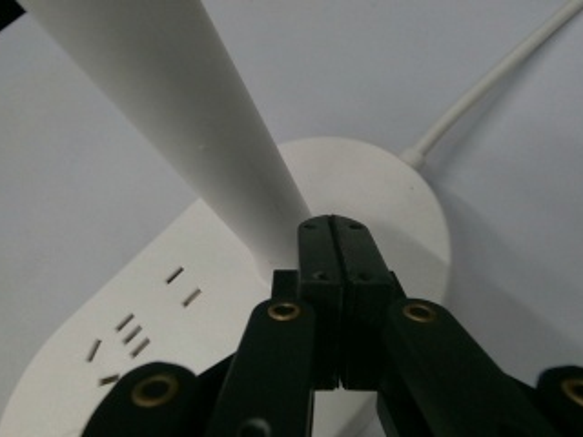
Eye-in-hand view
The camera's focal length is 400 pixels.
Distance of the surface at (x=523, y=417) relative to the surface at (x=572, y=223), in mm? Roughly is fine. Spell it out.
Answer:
One hundred twenty-three millimetres
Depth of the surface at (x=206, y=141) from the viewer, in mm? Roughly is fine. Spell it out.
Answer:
Seventy-five millimetres
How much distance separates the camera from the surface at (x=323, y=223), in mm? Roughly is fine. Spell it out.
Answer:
Ninety-six millimetres
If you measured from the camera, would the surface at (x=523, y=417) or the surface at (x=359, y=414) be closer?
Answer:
The surface at (x=523, y=417)
